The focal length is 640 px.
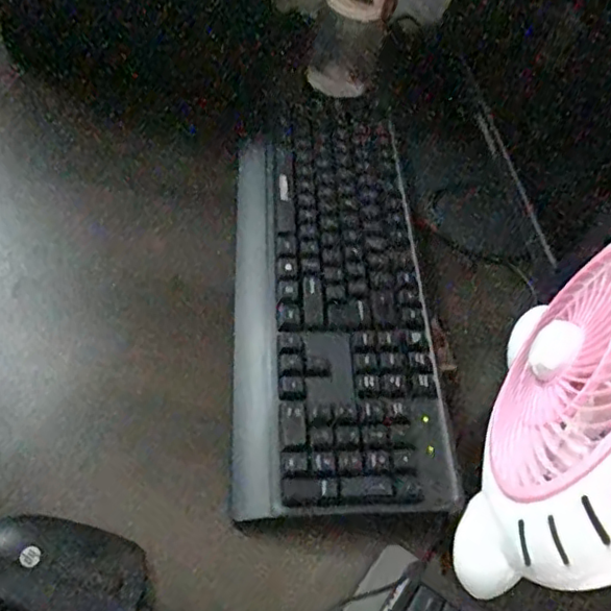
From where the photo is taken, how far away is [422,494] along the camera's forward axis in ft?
1.461

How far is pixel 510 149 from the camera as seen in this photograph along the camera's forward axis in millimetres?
603

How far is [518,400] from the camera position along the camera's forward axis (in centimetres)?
43.7

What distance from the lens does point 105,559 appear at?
1.349 feet

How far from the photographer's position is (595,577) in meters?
0.333

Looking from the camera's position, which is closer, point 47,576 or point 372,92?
point 47,576

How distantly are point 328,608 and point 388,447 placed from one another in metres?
0.114

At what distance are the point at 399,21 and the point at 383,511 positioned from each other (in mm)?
469

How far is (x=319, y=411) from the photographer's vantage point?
18.78 inches

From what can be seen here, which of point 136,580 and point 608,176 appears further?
point 608,176

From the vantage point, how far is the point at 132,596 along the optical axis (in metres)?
0.403

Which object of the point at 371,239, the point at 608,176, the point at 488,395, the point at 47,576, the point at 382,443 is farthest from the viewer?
the point at 488,395

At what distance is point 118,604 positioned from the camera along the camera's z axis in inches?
15.71

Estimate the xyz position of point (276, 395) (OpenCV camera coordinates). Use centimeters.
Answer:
(-2.2, 6.9, 48.7)

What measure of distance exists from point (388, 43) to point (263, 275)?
0.295 metres

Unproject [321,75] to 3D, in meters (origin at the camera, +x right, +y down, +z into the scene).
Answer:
(0.018, -0.257, 0.717)

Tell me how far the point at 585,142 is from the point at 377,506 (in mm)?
310

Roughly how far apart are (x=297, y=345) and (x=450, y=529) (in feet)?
0.576

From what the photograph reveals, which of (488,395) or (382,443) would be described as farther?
(488,395)

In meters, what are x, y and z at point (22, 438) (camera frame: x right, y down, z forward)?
(-0.208, 0.098, 0.471)

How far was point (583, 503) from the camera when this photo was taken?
1.083ft

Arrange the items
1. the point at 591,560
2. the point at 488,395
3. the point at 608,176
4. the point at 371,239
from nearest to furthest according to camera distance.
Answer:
the point at 591,560
the point at 608,176
the point at 371,239
the point at 488,395

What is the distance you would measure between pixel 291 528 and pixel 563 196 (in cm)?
36.8
